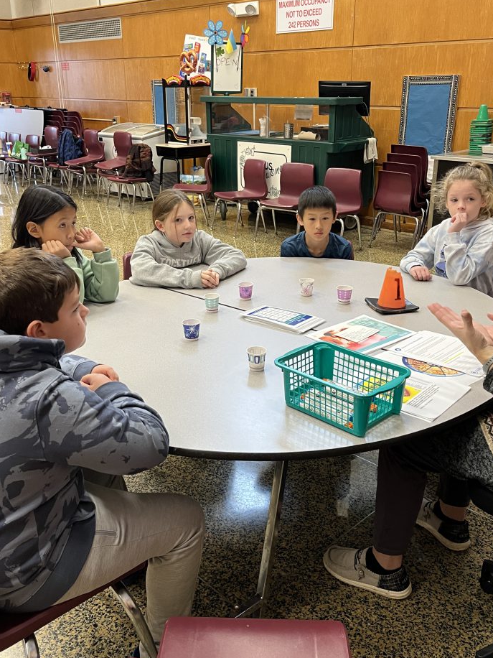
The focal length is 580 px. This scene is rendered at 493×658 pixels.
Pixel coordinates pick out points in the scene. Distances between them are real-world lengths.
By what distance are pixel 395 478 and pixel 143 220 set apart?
6552 millimetres

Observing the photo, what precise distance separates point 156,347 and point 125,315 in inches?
14.8

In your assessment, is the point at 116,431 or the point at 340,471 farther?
the point at 340,471

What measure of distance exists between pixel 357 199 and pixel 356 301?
3803mm

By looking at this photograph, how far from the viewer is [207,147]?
838 centimetres

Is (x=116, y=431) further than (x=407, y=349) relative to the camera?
No

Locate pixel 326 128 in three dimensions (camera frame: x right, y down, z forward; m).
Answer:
(0.94, -2.33, 6.72)

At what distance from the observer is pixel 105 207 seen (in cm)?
875

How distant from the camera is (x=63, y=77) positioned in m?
12.0

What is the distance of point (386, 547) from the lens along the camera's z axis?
6.11ft

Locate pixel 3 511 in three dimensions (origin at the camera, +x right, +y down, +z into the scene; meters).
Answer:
(-0.50, 0.37, 1.19)

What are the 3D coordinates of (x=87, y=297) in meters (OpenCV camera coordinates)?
(-0.67, -0.13, 2.45)

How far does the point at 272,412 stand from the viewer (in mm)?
1596

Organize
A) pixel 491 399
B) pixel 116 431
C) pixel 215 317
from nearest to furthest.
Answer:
pixel 116 431 → pixel 491 399 → pixel 215 317

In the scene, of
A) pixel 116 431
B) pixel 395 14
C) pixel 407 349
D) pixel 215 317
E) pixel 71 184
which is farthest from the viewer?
pixel 71 184

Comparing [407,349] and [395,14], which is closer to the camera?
[407,349]

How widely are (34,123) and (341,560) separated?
1169 centimetres

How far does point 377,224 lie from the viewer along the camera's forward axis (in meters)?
6.52

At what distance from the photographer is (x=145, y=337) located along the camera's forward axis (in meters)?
2.11

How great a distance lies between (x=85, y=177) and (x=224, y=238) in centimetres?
387

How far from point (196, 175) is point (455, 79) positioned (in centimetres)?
382

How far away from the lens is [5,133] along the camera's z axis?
1197 cm

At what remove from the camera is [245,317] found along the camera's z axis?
2.29 meters
